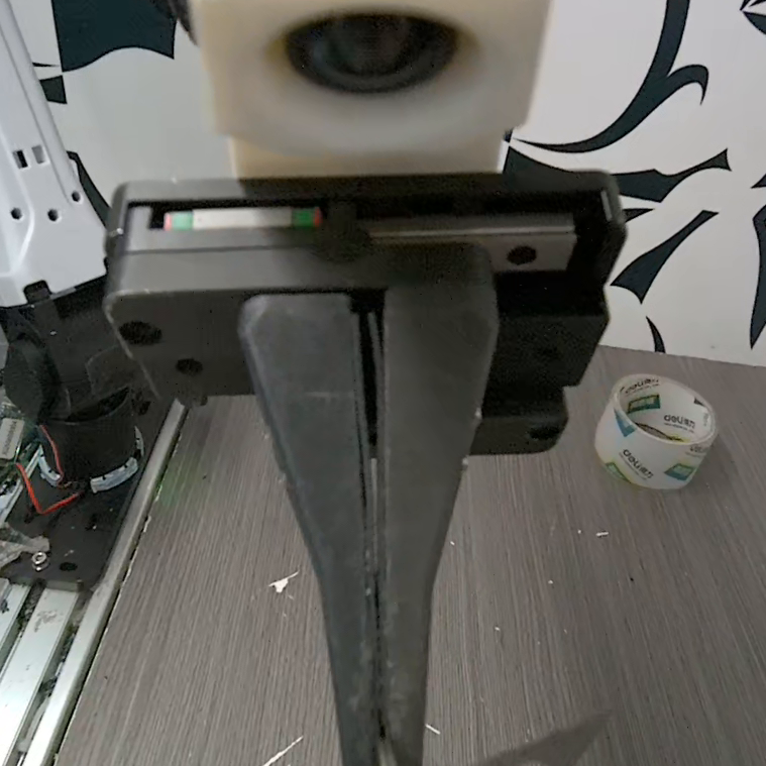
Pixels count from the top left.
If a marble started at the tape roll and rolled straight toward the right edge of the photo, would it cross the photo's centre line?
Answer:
no
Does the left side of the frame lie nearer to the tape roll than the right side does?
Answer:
no
